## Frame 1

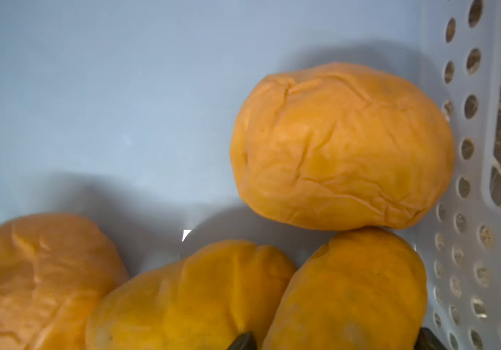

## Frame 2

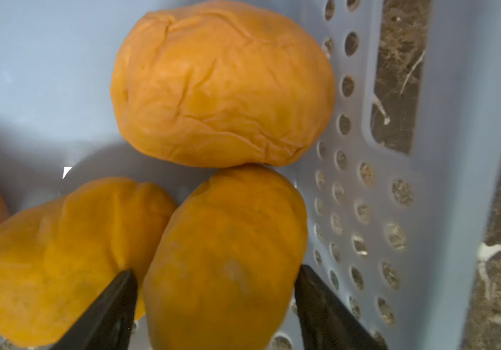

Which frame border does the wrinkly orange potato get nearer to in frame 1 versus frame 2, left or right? Right.
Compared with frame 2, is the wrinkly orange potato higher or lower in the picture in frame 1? Lower.
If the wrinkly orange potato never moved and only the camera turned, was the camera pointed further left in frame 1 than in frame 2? Yes.
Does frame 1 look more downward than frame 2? No.
